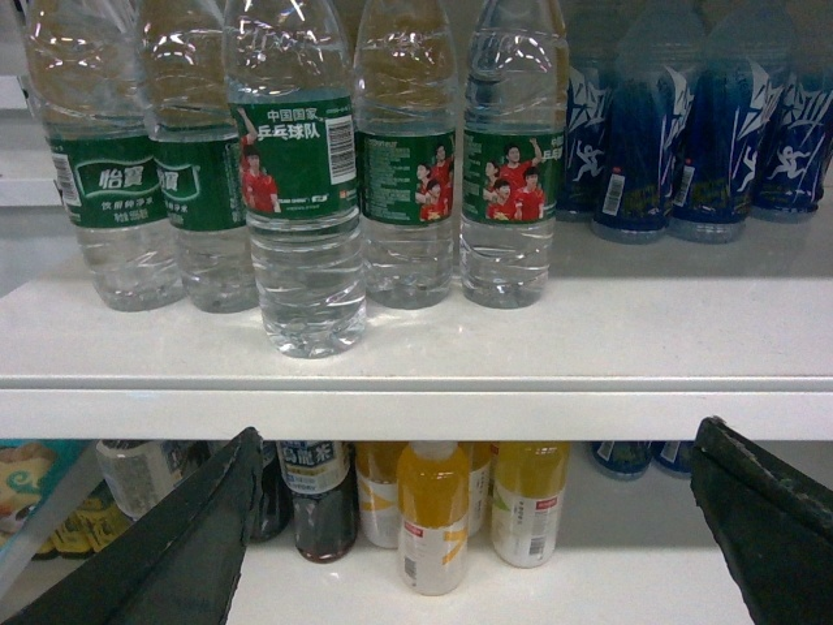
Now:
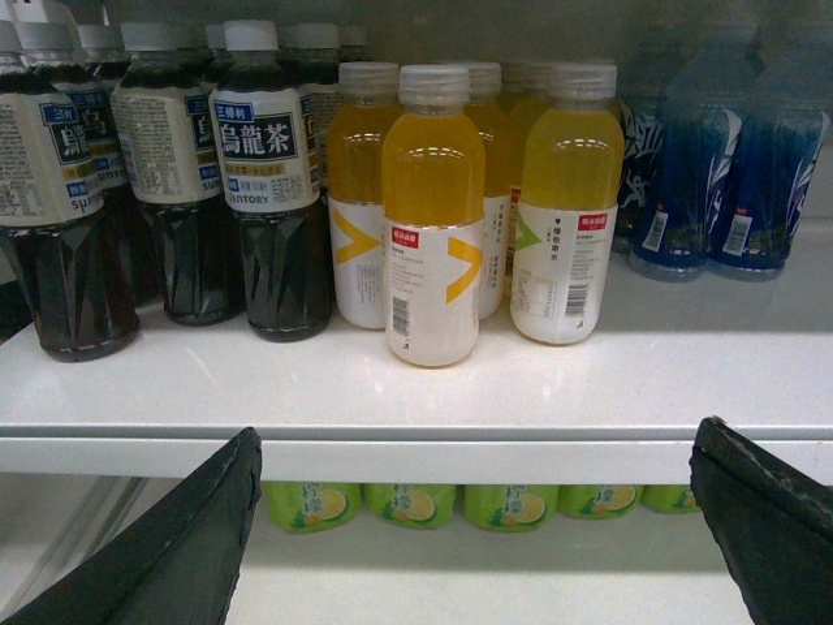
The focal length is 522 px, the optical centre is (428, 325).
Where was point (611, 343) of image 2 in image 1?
[565, 564]
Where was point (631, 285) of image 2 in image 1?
[589, 487]
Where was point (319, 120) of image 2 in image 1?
hidden
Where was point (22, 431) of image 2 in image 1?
out of view
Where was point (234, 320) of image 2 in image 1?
[284, 537]
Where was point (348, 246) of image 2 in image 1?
[371, 505]
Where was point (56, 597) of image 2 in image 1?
on the gripper
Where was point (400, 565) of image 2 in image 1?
out of view
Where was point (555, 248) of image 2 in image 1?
[521, 516]
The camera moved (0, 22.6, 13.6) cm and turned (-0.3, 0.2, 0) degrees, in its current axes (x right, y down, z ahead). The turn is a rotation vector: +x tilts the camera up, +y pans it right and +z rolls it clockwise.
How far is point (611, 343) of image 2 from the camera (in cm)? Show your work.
Same point in image 1: (565, 564)
Lens distortion: small
With the camera's turn undone = (565, 564) rotated by (0.3, -0.2, 0) degrees = (563, 560)
Shift in y = 560 - 343 = 217 px
Pixels from centre = 560 - 325 = 235 px
Depth = (focal length * move down - pixels from centre * move ahead) / shift = (522 * 22.6 - 235 * 13.6) / 217 = (11797.2 - 3196) / 217 = 8601.2 / 217 = 39.6 cm
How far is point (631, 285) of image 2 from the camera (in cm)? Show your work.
Same point in image 1: (589, 487)
Lens distortion: small
With the camera's turn undone = (589, 487) rotated by (0.3, -0.2, 0) degrees = (587, 484)
Shift in y = 484 - 285 = 199 px
Pixels from centre = 484 - 325 = 159 px
Depth = (focal length * move down - pixels from centre * move ahead) / shift = (522 * 22.6 - 159 * 13.6) / 199 = (11797.2 - 2162.4) / 199 = 9634.8 / 199 = 48.4 cm
